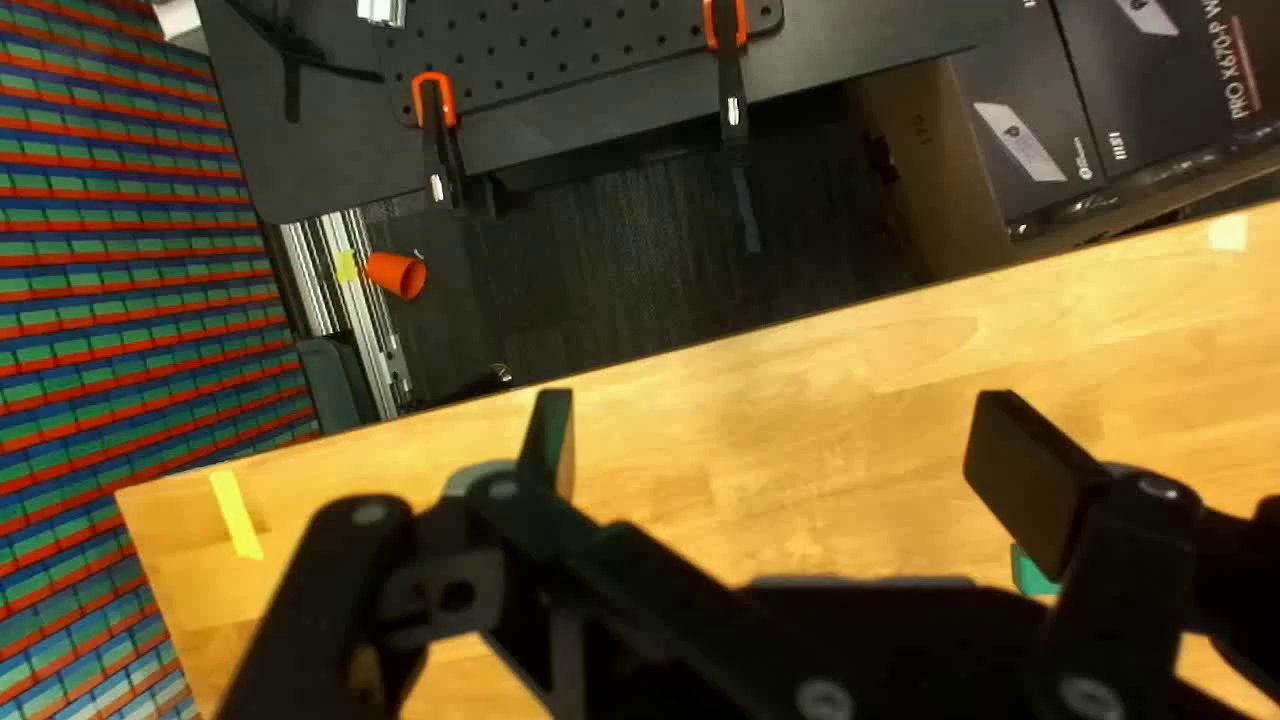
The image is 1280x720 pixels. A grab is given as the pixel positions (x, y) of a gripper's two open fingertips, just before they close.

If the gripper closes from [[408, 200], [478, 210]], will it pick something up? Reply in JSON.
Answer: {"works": false, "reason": "slips"}

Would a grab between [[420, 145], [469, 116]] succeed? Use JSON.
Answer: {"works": true}

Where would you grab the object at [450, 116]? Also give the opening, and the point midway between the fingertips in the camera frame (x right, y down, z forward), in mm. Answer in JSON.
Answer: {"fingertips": [[419, 144], [469, 141]], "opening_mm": 44, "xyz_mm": [-168, -186, 617]}

